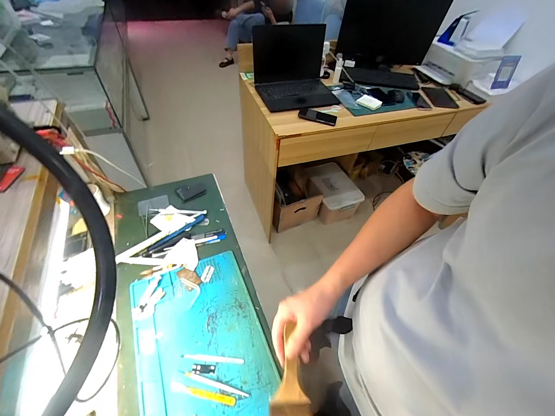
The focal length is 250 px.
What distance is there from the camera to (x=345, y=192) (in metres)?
1.572

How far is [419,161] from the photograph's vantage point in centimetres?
145.8

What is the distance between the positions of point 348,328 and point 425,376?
19.5 cm

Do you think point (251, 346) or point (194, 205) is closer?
point (251, 346)

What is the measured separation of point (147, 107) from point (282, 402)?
100.07 inches

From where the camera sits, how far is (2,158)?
38.4cm

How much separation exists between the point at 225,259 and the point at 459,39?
165.0 centimetres

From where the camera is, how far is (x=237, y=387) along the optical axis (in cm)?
46.8

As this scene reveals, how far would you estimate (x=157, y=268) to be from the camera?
607mm

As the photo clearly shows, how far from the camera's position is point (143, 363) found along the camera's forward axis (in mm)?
481

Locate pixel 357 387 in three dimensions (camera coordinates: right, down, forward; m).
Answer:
(0.136, 0.305, 0.421)

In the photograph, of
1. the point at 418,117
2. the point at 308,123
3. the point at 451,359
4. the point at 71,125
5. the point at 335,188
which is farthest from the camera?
the point at 335,188

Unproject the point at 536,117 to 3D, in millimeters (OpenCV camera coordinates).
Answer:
(204, -71, 194)

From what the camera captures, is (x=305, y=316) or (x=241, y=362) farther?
(x=241, y=362)

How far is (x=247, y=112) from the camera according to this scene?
4.422 feet

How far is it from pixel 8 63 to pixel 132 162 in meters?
0.636

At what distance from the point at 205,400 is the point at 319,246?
1244 mm

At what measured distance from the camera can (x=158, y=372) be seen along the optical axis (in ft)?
1.553

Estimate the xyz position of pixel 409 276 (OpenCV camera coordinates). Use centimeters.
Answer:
(17.7, 9.1, 33.0)

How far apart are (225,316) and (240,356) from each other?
8.5 centimetres

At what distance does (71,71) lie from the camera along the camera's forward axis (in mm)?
971

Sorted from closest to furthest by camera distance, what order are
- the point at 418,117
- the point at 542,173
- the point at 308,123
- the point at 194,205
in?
1. the point at 542,173
2. the point at 194,205
3. the point at 308,123
4. the point at 418,117

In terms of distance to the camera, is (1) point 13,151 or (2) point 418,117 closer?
(1) point 13,151
